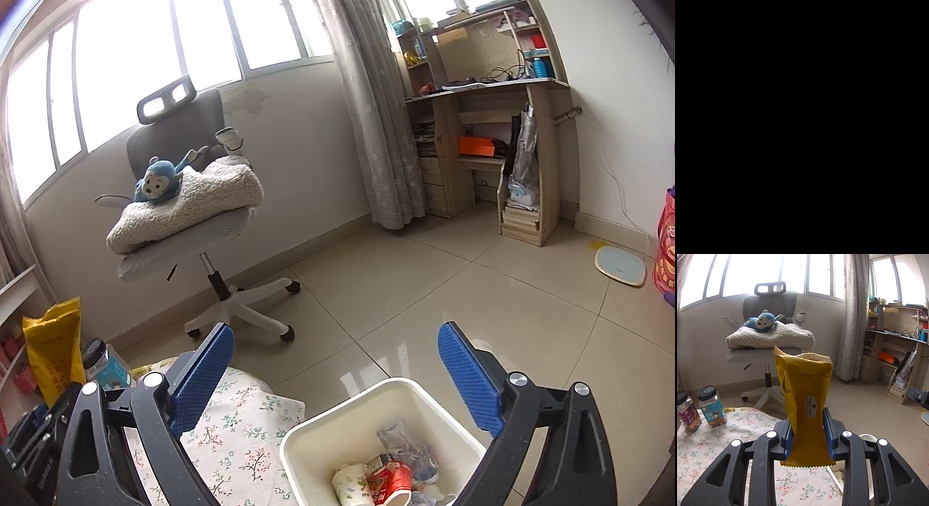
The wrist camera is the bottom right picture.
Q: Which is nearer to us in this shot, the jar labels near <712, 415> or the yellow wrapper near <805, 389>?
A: The yellow wrapper, by the look of it.
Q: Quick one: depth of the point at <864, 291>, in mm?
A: Roughly 1044 millimetres.
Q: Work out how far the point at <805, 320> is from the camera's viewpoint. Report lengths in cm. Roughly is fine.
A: 126 centimetres, roughly.
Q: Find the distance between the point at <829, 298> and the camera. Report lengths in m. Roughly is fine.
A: Looks like 1.24 metres.
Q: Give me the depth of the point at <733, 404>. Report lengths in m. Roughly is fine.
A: Somewhere near 0.98 metres.
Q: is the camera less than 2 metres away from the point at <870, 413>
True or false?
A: true
